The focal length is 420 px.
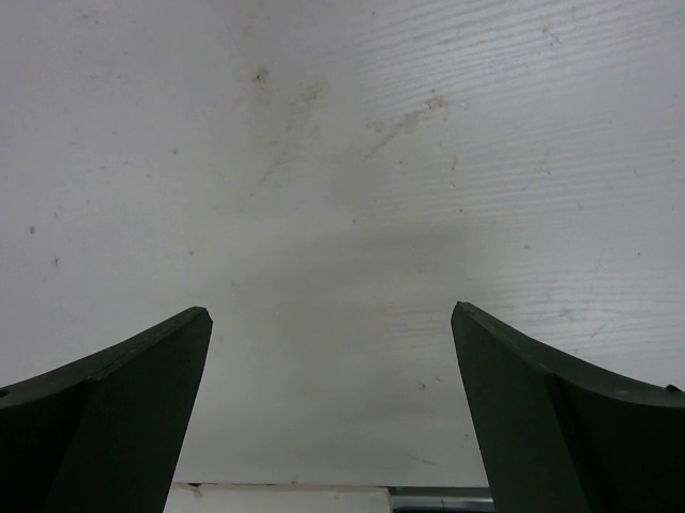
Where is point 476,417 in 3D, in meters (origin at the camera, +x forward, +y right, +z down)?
(0.124, 0.039, 0.047)

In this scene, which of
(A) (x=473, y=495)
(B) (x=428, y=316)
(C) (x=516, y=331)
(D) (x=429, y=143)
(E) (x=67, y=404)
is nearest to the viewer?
(E) (x=67, y=404)

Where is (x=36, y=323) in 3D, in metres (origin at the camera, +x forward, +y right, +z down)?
(0.314, -0.231, 0.048)

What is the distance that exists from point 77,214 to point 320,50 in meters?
0.20

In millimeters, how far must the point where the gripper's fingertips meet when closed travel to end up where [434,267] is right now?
109

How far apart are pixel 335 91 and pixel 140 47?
0.398 ft

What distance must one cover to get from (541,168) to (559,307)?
7.7 cm

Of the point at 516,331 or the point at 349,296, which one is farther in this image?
the point at 349,296

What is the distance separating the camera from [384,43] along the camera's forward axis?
21.9 centimetres

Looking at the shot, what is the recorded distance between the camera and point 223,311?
0.910 ft

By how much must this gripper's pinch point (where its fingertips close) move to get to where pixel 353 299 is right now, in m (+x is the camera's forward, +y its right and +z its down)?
(0.107, 0.011, 0.005)

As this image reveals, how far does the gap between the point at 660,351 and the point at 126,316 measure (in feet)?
1.09

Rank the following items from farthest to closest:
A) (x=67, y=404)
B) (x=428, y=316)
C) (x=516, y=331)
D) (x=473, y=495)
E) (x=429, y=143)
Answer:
(x=473, y=495)
(x=428, y=316)
(x=429, y=143)
(x=516, y=331)
(x=67, y=404)

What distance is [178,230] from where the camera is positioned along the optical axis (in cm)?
27.0

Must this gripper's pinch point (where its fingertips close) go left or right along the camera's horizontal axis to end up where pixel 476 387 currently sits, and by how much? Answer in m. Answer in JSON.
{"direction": "right", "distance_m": 0.044}

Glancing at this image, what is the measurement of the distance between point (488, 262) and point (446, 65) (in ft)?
0.35

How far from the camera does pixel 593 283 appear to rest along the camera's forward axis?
226mm

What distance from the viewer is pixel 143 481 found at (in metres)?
0.10

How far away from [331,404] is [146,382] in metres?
0.19

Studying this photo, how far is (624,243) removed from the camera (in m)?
0.22

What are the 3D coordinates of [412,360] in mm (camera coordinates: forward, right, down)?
(258, 41, 62)

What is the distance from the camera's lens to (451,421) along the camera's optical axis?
262 millimetres

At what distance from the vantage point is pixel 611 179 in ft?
0.69

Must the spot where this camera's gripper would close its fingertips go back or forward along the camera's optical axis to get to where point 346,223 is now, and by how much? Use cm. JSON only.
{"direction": "forward", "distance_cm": 9.7}

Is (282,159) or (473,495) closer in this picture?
(282,159)

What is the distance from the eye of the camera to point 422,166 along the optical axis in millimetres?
229

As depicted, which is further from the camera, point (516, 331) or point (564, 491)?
point (516, 331)
